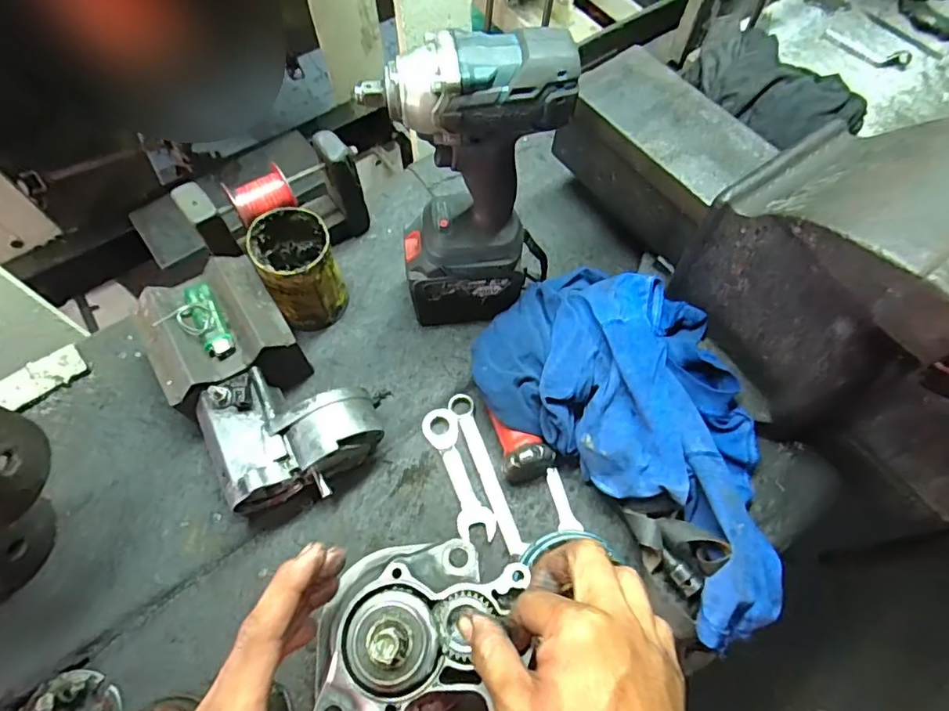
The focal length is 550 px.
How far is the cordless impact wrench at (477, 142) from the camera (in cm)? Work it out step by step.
Edge pixels: (460, 29), (460, 323)
Physical size parallel to the image plane: about 25.5 cm
Size in the image = 323 - 29 = 294 px
Distance = focal length * physical size / size in the image = 550 * 25.5 / 294 = 47.7 cm
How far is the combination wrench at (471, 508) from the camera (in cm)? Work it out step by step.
Edge pixels: (440, 408), (487, 542)
Physical size parallel to the image plane: about 13.5 cm
Size in the image = sqrt((487 - 440)^2 + (542 - 408)^2) = 142 px
Distance = focal length * physical size / size in the image = 550 * 13.5 / 142 = 52.3 cm
